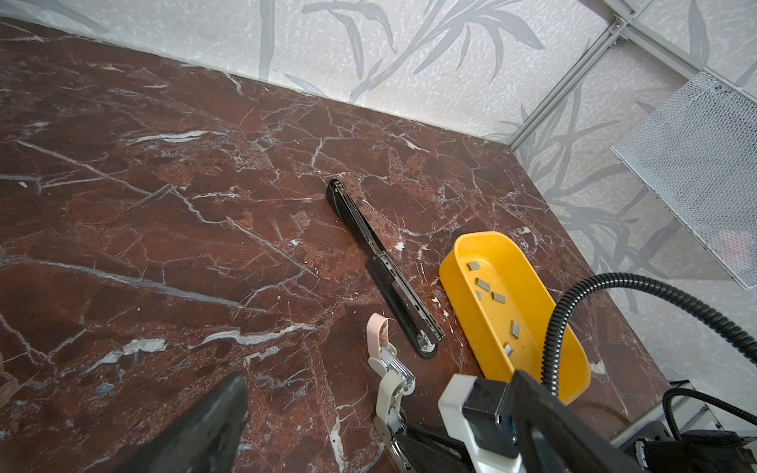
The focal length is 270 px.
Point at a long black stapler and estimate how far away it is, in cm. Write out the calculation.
Location: (422, 329)
Edges: (327, 188), (436, 352)
Size in the image = sqrt((436 - 327)**2 + (352 - 188)**2) = 197 px
True size ~ 28.1 cm
Distance from the camera = focal length * true size / size in the image = 270 * 28.1 / 197 = 38.5 cm
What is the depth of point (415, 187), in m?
0.559
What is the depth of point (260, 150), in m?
0.438
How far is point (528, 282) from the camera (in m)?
0.459
